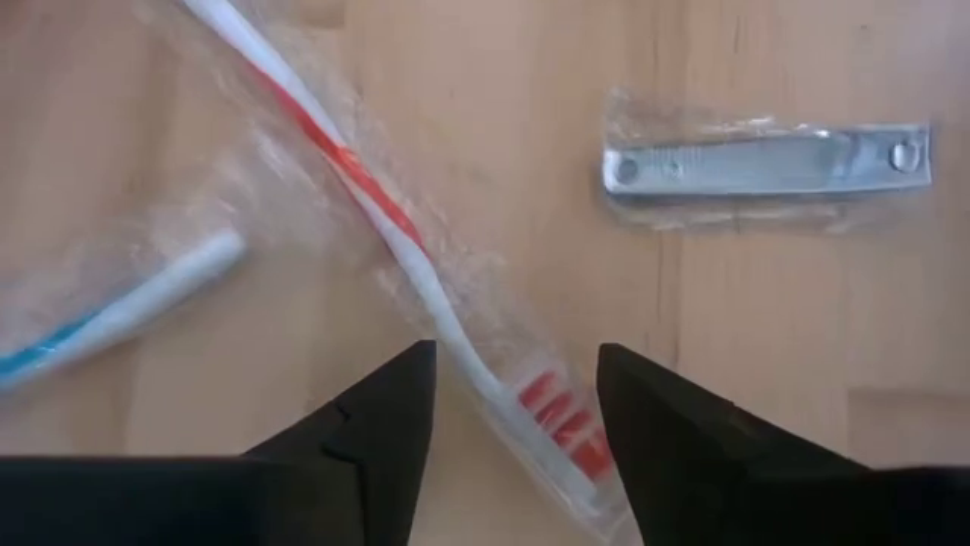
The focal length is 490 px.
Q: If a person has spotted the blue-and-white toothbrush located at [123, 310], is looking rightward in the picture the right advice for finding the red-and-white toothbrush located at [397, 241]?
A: Yes
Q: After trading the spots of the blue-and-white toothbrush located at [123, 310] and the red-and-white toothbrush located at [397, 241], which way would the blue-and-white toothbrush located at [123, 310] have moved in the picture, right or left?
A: Right
